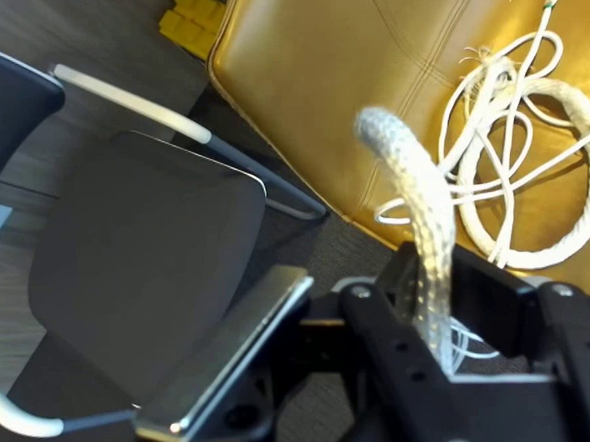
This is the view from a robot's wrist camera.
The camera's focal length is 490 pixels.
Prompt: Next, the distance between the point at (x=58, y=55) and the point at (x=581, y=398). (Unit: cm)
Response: Straight line: 134.9 cm.

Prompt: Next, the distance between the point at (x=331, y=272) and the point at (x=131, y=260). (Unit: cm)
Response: Straight line: 54.8 cm.

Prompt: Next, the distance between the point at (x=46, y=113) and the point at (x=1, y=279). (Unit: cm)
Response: Straight line: 70.9 cm.

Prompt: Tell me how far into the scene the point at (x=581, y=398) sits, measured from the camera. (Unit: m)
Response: Roughly 0.077 m from the viewpoint.

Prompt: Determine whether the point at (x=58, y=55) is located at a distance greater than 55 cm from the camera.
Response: yes

